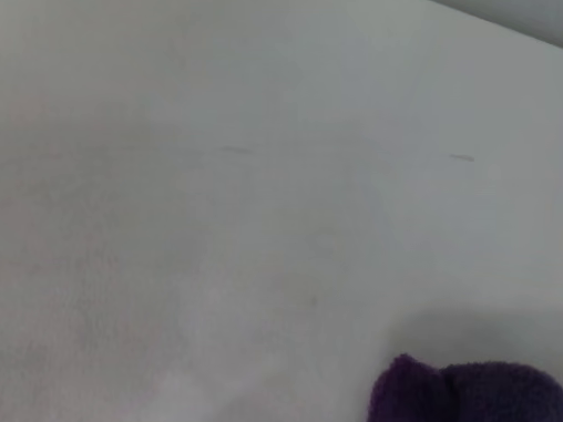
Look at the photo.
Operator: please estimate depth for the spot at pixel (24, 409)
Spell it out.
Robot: Two hundred ten millimetres.
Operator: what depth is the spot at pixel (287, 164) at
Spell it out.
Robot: Two hundred sixty-one millimetres.
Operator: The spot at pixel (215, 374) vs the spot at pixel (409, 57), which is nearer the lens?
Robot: The spot at pixel (215, 374).
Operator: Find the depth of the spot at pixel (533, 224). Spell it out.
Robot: Two hundred seventy-three millimetres.
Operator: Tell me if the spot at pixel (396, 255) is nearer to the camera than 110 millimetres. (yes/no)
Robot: No.
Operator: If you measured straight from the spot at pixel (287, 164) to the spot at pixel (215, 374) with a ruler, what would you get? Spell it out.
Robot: Eighty-six millimetres.
